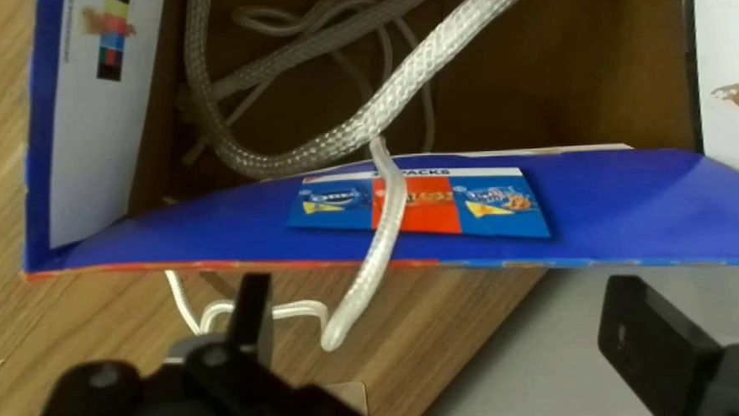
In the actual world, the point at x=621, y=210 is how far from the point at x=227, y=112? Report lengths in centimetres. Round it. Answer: 25cm
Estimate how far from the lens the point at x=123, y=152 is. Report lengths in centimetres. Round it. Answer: About 22cm from the camera.
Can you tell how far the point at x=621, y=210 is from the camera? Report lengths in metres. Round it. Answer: About 0.21m from the camera.
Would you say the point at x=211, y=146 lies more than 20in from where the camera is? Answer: no
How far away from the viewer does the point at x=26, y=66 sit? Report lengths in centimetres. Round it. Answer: 37cm from the camera.
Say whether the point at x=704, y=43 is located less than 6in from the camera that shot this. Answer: no
